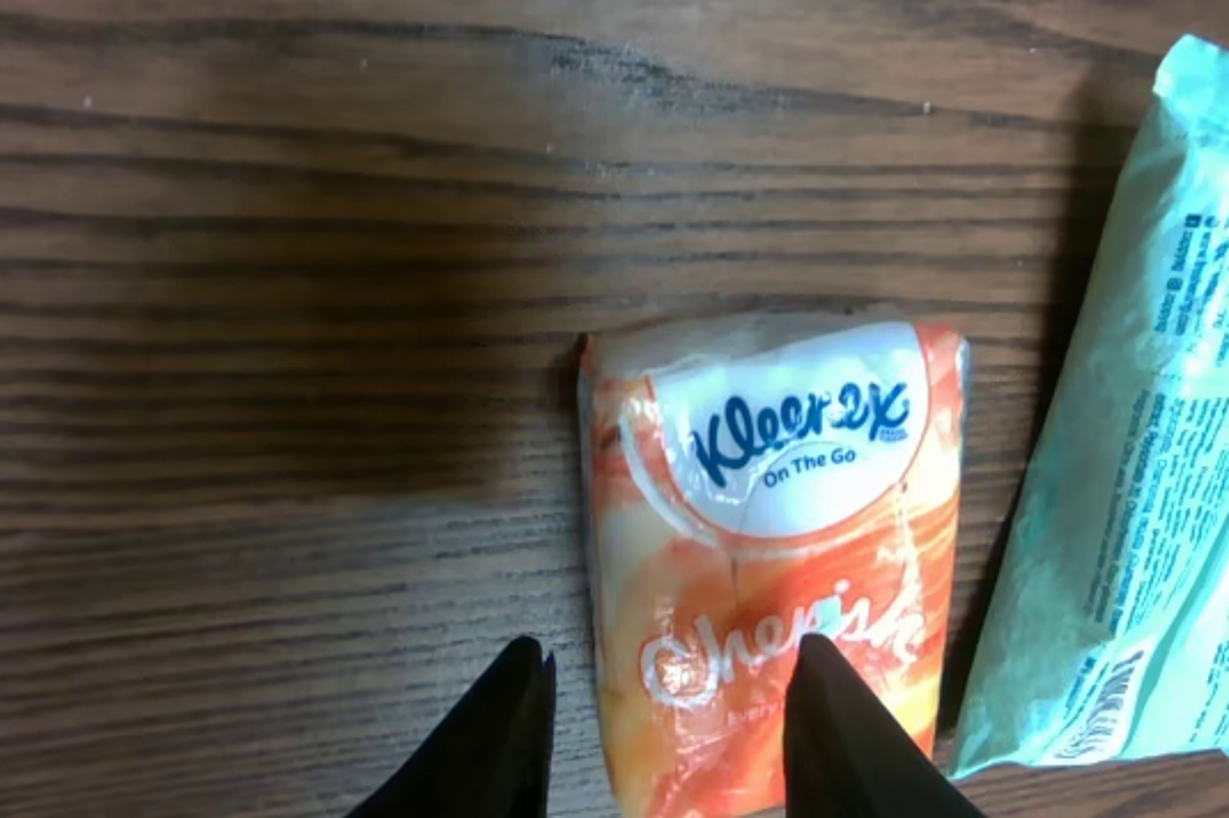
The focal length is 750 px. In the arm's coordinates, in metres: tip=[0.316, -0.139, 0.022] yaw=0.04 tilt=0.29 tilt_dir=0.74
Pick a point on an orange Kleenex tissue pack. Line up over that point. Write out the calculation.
Orange Kleenex tissue pack: at (773, 421)
Going straight down, the gripper lands at: (642, 651)
Gap right in the image ≈ 0.016 m
Gap up in the image ≈ 0.031 m
Image right, in the arm's axes = (cos(yaw), sin(yaw)) = (cos(0.04), sin(0.04)) = (0.999, 0.040)
Image up, in the arm's axes = (-sin(yaw), cos(yaw)) = (-0.040, 0.999)
Move = gap right × image right + gap up × image up = 0.016 × (0.999, 0.040) + 0.031 × (-0.040, 0.999) = (0.015, 0.032) m
New position = tip + move = (0.316, -0.139) + (0.015, 0.032) = (0.331, -0.107) m
Distance to move = √(0.015² + 0.032²) = 0.035 m
Lined up before the move (within 0.02 m)? 0.035 ≥ 0.02, so no
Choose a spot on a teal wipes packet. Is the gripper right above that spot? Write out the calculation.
Teal wipes packet: at (1186, 623)
Going straight down, the gripper lands at: (642, 651)
Gap right in the image ≈ 0.099 m
Gap up in the image ≈ -0.011 m (as if seen from straight overhead; perspective puts the point's pixel above the landing spot)
Image right, in the arm's axes = (cos(yaw), sin(yaw)) = (cos(0.04), sin(0.04)) = (0.999, 0.040)
Image up, in the arm's axes = (-sin(yaw), cos(yaw)) = (-0.040, 0.999)
Move = gap right × image right + gap up × image up = 0.099 × (0.999, 0.040) + (-0.011) × (-0.040, 0.999) = (0.099, -0.007) m
New position = tip + move = (0.316, -0.139) + (0.099, -0.007) = (0.415, -0.146) m
Distance to move = √(0.099² + (-0.007)²) = 0.099 m
Lined up (within 0.02 m)? 0.099 ≥ 0.02, so no
